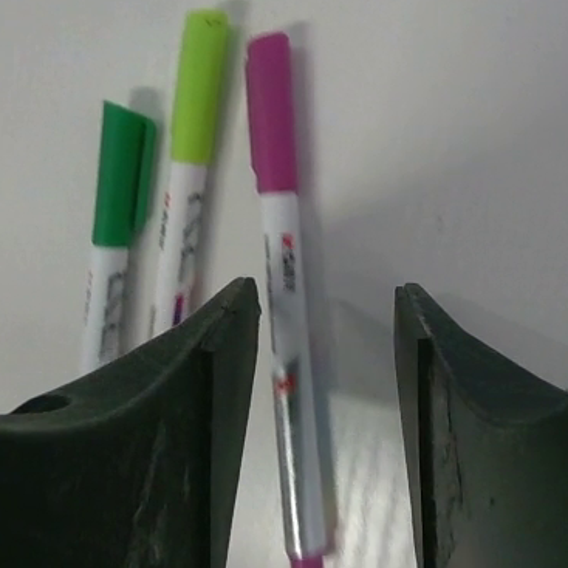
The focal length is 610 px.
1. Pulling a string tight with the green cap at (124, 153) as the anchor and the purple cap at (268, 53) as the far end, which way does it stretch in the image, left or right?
right
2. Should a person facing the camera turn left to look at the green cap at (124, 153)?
no
